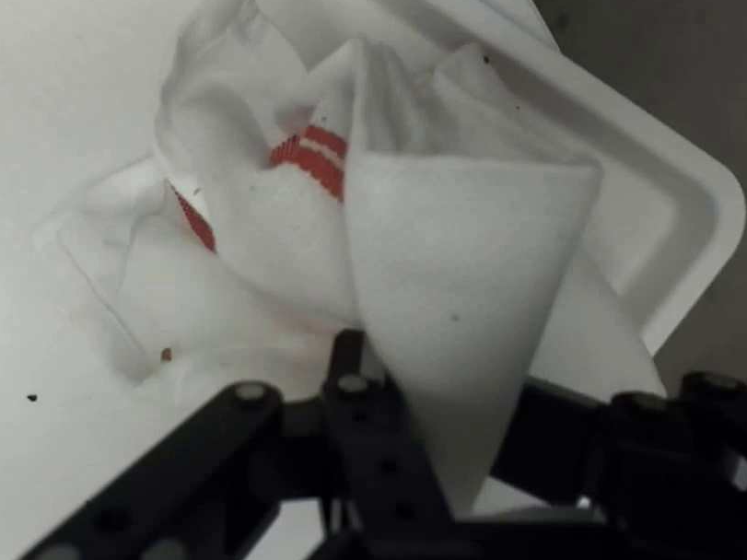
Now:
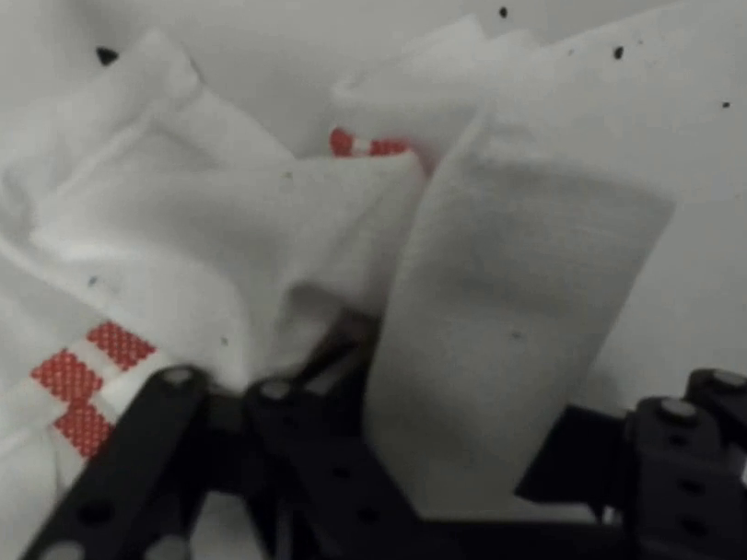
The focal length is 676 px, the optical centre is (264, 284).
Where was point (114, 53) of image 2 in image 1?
[33, 395]
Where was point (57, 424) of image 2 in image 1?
hidden
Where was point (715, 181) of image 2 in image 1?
hidden
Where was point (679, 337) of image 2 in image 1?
hidden
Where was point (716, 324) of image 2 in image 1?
hidden
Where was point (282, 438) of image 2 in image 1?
on the gripper
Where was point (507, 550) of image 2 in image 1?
on the gripper
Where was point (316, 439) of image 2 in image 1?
on the gripper
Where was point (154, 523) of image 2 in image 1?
on the gripper
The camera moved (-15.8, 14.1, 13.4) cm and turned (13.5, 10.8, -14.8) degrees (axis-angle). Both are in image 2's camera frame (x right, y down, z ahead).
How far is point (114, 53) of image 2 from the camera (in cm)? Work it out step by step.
Same point in image 1: (33, 395)
Lens distortion: small
Corrected for the turn = (33, 395) rotated by (-13.5, -10.8, 14.8) degrees = (-188, 493)
Parallax in y = 493 − 53 = 440 px
Pixels from centre = 493 − 284 = 209 px
Depth = (focal length × move down − pixels from centre × move ahead) ÷ parallax = (676 × 14.1 − 209 × 13.4) ÷ 440 = (9531.6 − 2800.6) ÷ 440 = 6731 ÷ 440 = 15.3 cm
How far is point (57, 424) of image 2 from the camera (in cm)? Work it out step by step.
Same point in image 1: hidden, so can't triangulate
Depth by eye ≈ 15.1 cm
